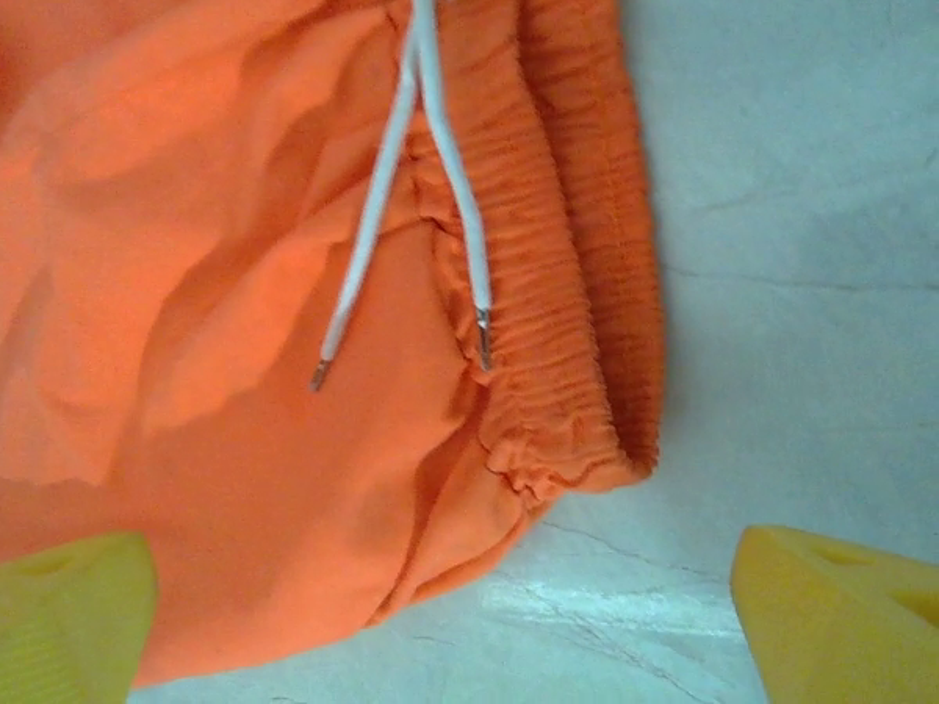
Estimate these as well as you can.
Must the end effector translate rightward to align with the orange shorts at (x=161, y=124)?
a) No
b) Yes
a) No
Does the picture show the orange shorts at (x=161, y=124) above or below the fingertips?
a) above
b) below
a) above
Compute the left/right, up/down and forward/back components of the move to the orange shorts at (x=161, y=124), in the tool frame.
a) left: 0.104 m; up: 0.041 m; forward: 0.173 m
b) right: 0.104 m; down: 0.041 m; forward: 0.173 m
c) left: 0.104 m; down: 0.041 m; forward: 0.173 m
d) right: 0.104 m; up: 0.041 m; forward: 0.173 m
a) left: 0.104 m; up: 0.041 m; forward: 0.173 m
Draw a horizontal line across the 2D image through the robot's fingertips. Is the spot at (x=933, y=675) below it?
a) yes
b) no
a) yes
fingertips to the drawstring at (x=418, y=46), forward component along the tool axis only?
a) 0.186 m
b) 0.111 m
b) 0.111 m
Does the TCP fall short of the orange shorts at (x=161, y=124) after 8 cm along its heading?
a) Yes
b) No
a) Yes
